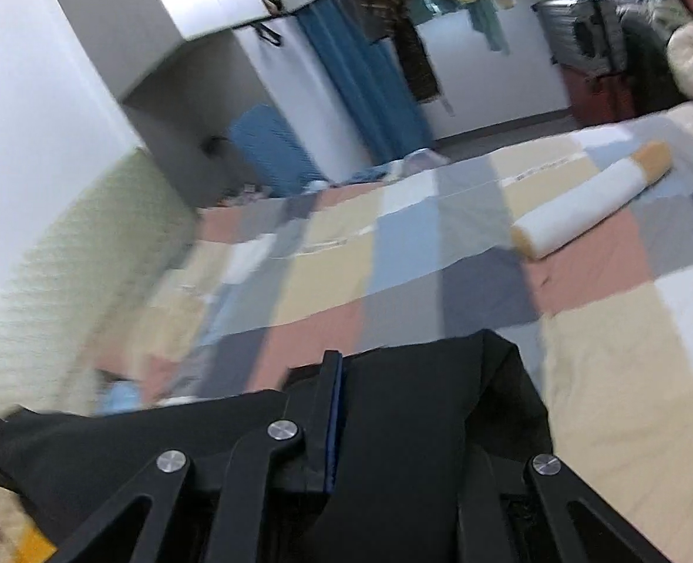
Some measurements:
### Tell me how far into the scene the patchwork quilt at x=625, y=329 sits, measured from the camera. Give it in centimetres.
38.5

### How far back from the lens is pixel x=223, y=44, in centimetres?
126.1

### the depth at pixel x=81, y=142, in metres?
1.091

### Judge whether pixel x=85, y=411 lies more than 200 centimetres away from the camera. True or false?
false

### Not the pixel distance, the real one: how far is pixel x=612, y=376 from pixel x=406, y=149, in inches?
82.8

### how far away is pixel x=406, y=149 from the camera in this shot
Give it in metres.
2.215

